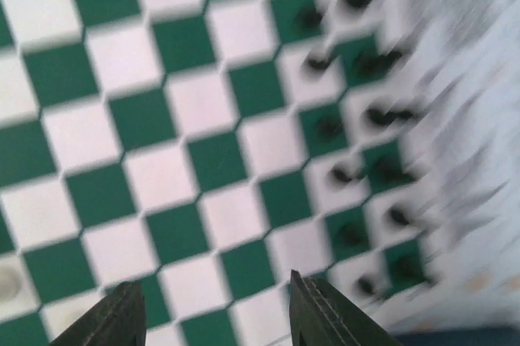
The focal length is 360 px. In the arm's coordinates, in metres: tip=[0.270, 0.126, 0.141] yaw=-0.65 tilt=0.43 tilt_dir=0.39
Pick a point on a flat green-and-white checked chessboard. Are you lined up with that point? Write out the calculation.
Flat green-and-white checked chessboard: at (112, 185)
Spot straight below the gripper: (179, 210)
Offset right in the picture ≈ -0.041 m
Offset up in the picture ≈ 0.018 m
Picture right, in the arm's axes = (cos(yaw), sin(yaw)) = (cos(-0.65), sin(-0.65)) = (0.796, -0.605)
Picture up, in the arm's axes = (-sin(yaw), cos(yaw)) = (0.605, 0.796)
Move = offset right · picture right + offset up · picture up = -0.041 · (0.796, -0.605) + 0.018 · (0.605, 0.796) = (-0.022, 0.039) m
Target = tip + move = (0.270, 0.126) + (-0.022, 0.039) = (0.248, 0.165) m
Length of the move = √((-0.022)² + 0.039²) = 0.045 m
Lined up (within 0.02 m)? 0.045 ≥ 0.02, so no
